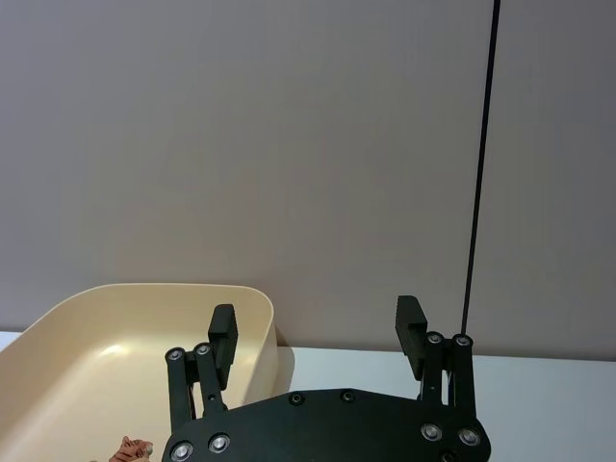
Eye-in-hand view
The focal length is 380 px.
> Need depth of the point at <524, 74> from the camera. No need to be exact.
25 centimetres
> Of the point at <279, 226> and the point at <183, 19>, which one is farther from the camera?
The point at <279, 226>
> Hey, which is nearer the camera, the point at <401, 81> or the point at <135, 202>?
The point at <401, 81>
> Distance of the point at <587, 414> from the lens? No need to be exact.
32 centimetres
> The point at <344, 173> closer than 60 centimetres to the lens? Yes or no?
Yes
